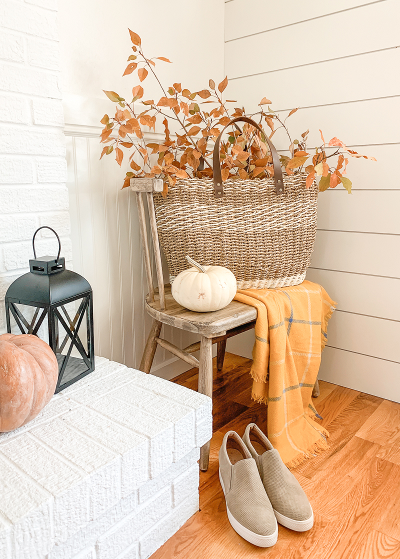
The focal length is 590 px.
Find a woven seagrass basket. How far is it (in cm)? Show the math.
Location: (241, 224)
Opposite edges: (157, 218), (314, 231)
Size in the image = √((314 − 157)² + (231 − 218)²) = 158 px
Physical size ≈ 43.2 cm
Distance = focal length × physical size / size in the image = 590 × 43.2 / 158 = 161.3 cm
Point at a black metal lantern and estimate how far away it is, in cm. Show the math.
Location: (55, 305)
Opposite edges: (33, 235), (81, 377)
Size in the image = √((81 − 33)² + (377 − 235)²) = 150 px
Physical size ≈ 34.4 cm
Distance = focal length × physical size / size in the image = 590 × 34.4 / 150 = 135.3 cm
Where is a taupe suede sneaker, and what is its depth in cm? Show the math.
Location: (246, 493)
Opposite edges: (225, 434), (262, 546)
Size in the image = √((262 − 225)² + (546 − 434)²) = 118 px
Physical size ≈ 26.8 cm
Distance = focal length × physical size / size in the image = 590 × 26.8 / 118 = 134.0 cm
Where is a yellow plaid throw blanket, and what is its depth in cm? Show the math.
Location: (290, 364)
Opposite edges: (286, 287), (293, 467)
Size in the image = √((293 − 286)² + (467 − 287)²) = 180 px
Physical size ≈ 48.8 cm
Distance = focal length × physical size / size in the image = 590 × 48.8 / 180 = 160.0 cm
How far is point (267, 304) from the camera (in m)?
1.57
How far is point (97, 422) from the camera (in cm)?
121.6
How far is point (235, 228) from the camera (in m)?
1.59
